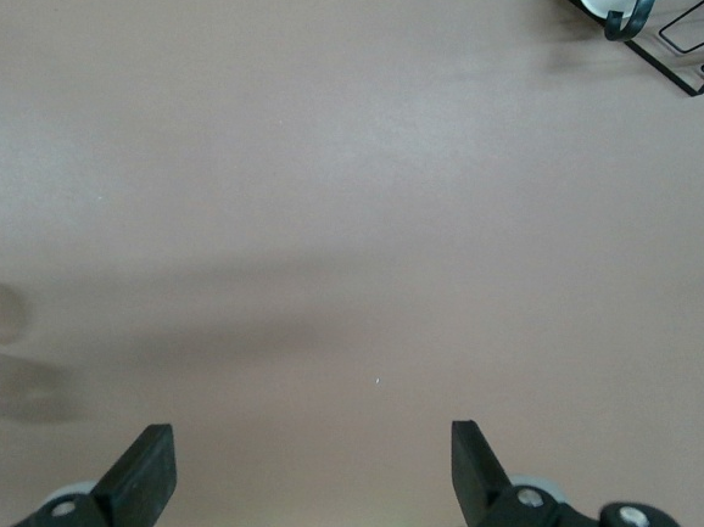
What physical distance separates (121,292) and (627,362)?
2.272 ft

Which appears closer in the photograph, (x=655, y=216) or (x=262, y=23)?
(x=262, y=23)

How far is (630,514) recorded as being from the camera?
0.318 ft

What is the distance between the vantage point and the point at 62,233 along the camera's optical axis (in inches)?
23.93

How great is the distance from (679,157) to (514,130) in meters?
0.217

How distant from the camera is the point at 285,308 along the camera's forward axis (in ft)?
2.062

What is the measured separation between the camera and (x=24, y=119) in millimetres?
584

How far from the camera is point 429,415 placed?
65.6 centimetres

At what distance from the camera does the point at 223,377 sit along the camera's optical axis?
0.643 meters

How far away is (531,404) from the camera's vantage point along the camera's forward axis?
0.655m

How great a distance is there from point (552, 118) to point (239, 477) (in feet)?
2.110

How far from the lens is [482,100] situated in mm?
589

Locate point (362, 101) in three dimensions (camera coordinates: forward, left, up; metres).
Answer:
(0.587, -0.013, 0.203)

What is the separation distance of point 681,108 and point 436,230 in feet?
1.129

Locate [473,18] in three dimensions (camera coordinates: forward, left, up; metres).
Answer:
(0.573, -0.149, 0.301)

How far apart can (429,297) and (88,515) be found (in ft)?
1.811

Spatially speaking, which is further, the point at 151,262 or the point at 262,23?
the point at 151,262

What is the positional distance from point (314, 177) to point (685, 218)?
487 mm

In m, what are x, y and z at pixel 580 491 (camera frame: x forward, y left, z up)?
(0.676, -0.327, -0.326)

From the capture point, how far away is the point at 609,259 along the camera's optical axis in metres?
0.624
